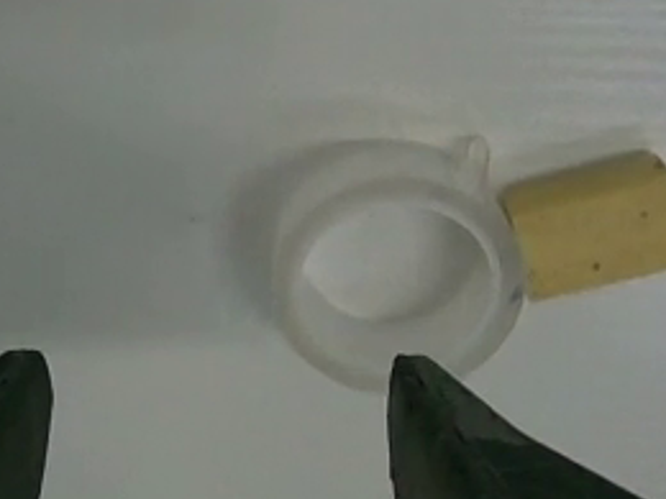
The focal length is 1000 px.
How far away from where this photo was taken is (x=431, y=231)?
21.8cm

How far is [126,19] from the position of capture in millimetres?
196

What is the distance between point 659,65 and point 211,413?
0.13 metres

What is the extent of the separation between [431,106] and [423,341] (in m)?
0.06

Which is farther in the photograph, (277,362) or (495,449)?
(277,362)

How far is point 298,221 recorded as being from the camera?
8.51 inches

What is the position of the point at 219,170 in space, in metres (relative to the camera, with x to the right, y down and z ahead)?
(-0.024, -0.017, 0.211)

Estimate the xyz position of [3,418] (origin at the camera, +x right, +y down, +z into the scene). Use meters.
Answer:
(-0.041, 0.021, 0.120)

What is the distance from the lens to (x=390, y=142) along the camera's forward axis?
0.21 m

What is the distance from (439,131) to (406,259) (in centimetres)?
3.0

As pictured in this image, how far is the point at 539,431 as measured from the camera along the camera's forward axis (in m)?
0.24

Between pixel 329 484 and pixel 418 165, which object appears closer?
pixel 418 165

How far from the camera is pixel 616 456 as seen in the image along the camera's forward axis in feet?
0.81

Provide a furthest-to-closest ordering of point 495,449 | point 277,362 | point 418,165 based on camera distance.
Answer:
point 277,362 > point 418,165 > point 495,449

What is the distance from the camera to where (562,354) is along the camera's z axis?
234 mm

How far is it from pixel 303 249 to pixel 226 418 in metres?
0.05

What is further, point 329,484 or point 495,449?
point 329,484

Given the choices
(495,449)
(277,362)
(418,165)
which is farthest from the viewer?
(277,362)

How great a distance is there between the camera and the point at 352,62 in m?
0.20

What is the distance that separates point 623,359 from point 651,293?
18 millimetres

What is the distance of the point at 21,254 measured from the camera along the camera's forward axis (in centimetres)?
22.0

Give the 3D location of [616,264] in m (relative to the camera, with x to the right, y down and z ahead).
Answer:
(0.058, 0.003, 0.210)

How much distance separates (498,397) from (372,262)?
1.86 inches
